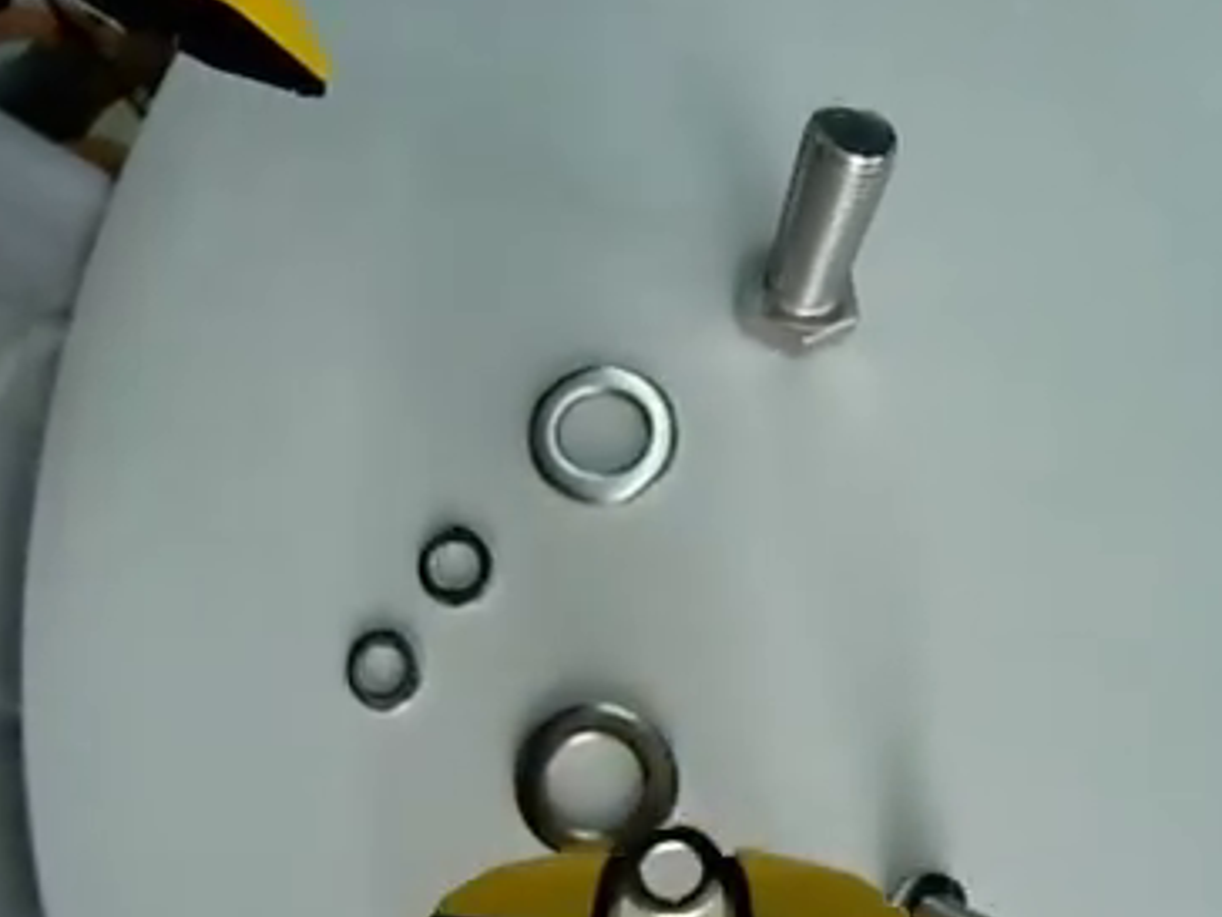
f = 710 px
Looking at the picture, what's the actual width of the small washer at <582, 482> (inches)?
Answer: 1.3
What's the spatial distance between the small washer at <582, 482> and the large bolt at <797, 303> (inches)?
Answer: 2.6
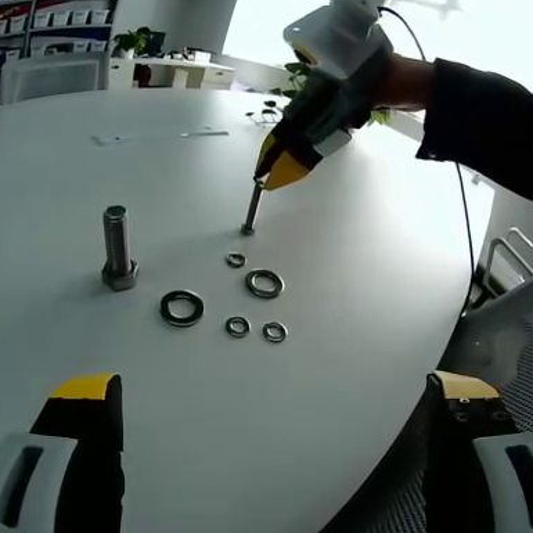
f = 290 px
What's the spatial distance between the large bolt at <118, 273> and the small washer at <173, 320> (inches)?
Answer: 2.3
